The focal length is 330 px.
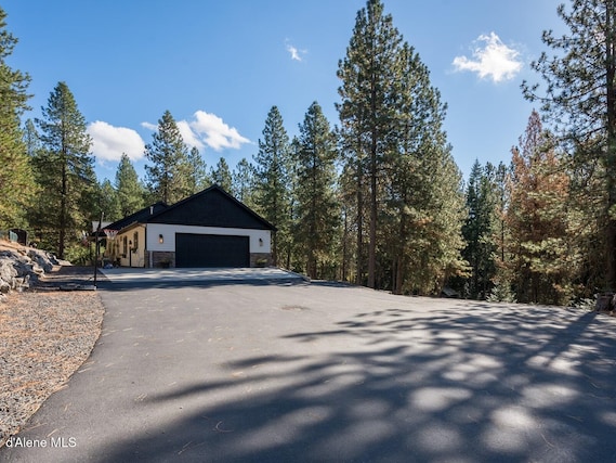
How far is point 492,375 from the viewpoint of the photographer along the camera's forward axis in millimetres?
3471

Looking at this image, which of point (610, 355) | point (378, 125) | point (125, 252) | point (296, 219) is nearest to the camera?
point (610, 355)

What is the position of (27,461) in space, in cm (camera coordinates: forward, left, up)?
(203, 171, -140)

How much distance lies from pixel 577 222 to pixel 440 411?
38.9ft

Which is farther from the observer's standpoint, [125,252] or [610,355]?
[125,252]

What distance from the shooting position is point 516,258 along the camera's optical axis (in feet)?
59.6

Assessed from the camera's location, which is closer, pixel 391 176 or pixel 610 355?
pixel 610 355

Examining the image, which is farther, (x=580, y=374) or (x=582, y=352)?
(x=582, y=352)

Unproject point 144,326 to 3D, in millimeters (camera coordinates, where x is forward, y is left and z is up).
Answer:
(5554, 2741, -1598)

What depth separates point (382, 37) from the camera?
17.1m

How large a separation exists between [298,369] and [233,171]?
4384 centimetres

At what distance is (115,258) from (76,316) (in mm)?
22293

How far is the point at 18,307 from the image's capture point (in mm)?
6820

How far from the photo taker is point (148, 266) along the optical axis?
62.0 ft

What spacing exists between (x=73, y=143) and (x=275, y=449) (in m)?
32.3

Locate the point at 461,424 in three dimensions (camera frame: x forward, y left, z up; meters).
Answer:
(2.46, -1.16, -1.45)

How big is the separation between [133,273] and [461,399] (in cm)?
1568

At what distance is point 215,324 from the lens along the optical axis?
5.74 m

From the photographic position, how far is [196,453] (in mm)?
2091

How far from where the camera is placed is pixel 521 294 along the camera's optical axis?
20.2 meters

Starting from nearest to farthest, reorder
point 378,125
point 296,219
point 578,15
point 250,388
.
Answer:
point 250,388 → point 578,15 → point 378,125 → point 296,219

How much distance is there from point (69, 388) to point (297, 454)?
235cm

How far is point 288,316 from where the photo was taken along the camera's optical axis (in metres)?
6.55
